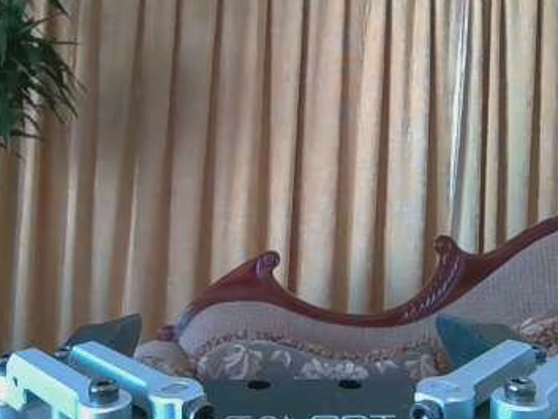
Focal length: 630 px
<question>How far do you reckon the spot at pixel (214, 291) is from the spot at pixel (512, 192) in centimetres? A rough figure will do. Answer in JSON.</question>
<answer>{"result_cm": 133}</answer>
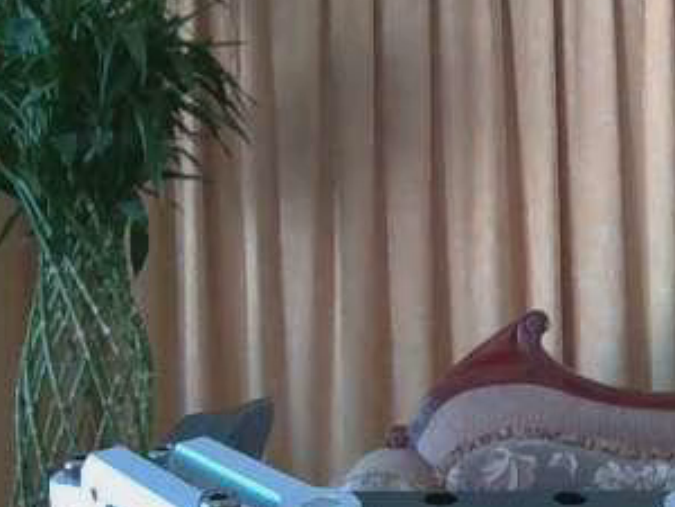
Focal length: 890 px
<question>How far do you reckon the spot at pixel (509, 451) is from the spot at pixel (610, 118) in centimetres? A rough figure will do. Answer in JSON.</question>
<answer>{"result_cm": 112}</answer>
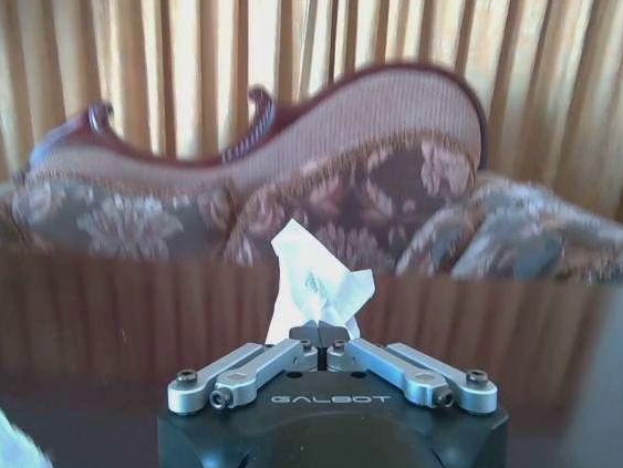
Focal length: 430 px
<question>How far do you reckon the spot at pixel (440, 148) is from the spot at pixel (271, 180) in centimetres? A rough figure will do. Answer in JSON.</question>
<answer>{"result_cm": 56}</answer>
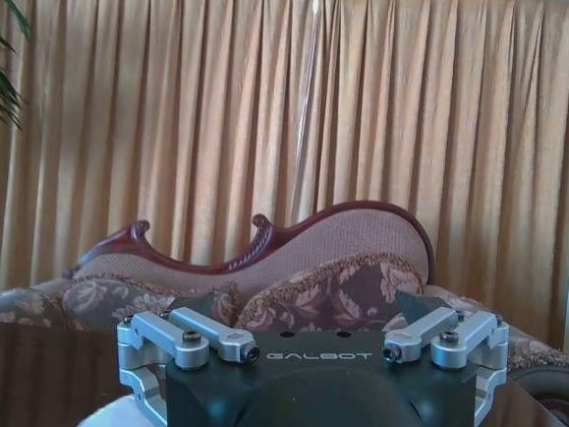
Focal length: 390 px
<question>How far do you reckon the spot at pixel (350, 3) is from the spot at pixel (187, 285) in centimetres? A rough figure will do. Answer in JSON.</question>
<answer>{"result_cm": 190}</answer>
